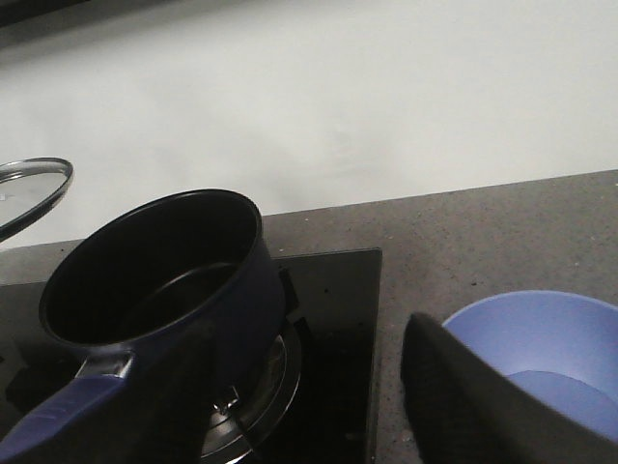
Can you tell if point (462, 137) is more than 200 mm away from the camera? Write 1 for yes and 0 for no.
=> 1
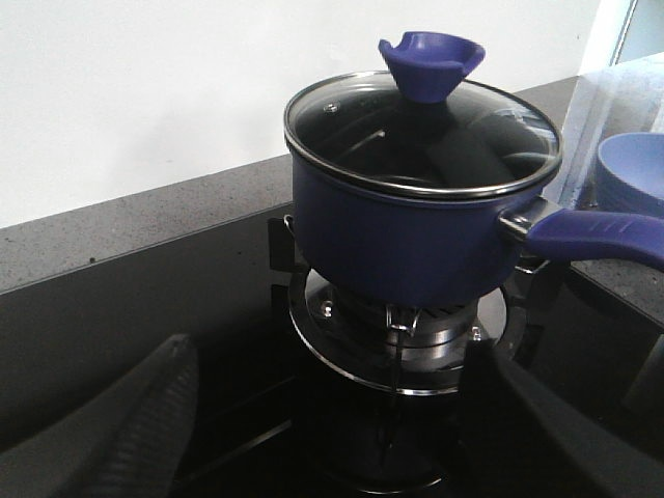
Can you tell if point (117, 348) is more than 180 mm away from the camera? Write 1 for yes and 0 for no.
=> 1
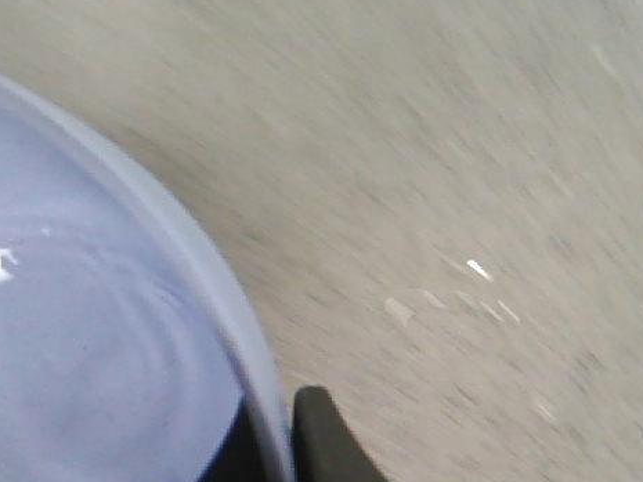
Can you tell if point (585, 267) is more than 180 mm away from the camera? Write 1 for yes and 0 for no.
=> 1
